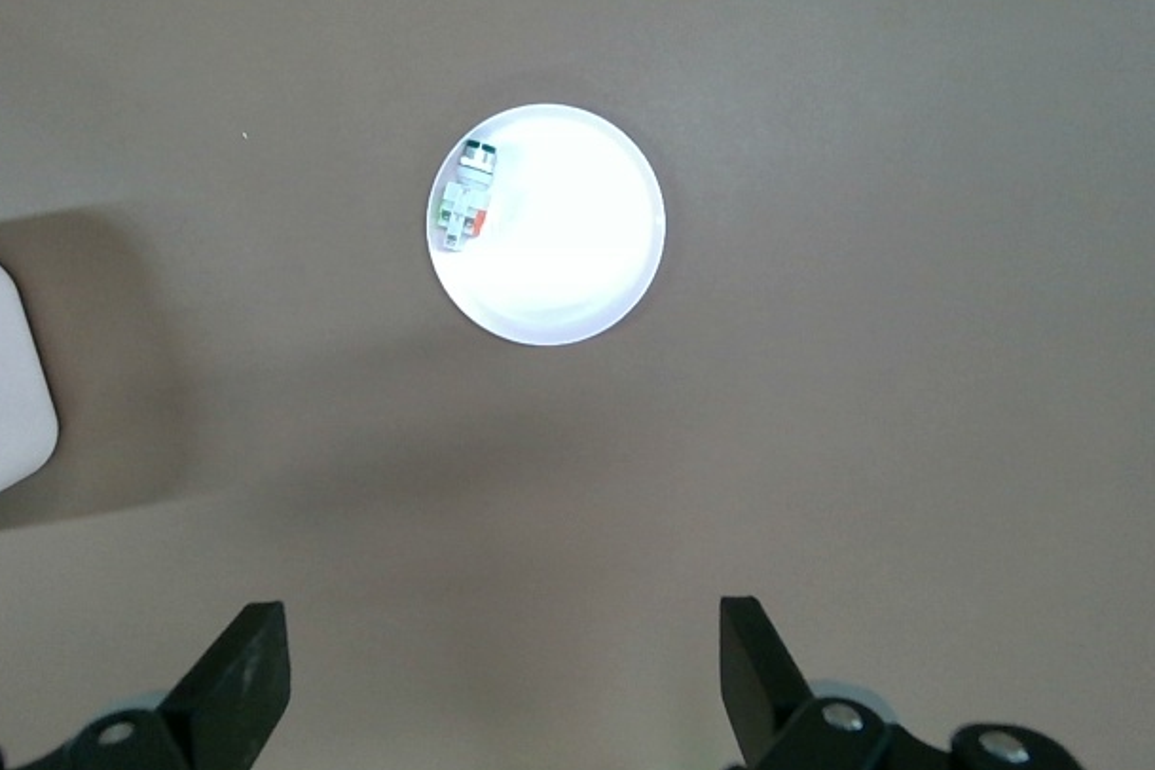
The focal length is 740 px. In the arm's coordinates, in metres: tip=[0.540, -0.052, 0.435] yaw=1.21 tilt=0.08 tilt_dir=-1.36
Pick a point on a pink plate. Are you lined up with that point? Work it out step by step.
Pink plate: at (568, 249)
Spot straight below the gripper: (569, 337)
Error right in the picture ~ -0.001 m
Error up in the picture ~ 0.068 m
Picture right, in the arm's axes = (cos(yaw), sin(yaw)) = (cos(1.21), sin(1.21)) = (0.353, 0.936)
Picture up, in the arm's axes = (-sin(yaw), cos(yaw)) = (-0.936, 0.353)
Move = error right * picture right + error up * picture up = -0.001 * (0.353, 0.936) + 0.068 * (-0.936, 0.353) = (-0.064, 0.023) m
Goal = tip + move = (0.540, -0.052) + (-0.064, 0.023) = (0.476, -0.029) m
Length of the move = sqrt((-0.064)**2 + 0.023**2) = 0.068 m
Lined up (within 0.02 m)? 0.068 >= 0.02, so no
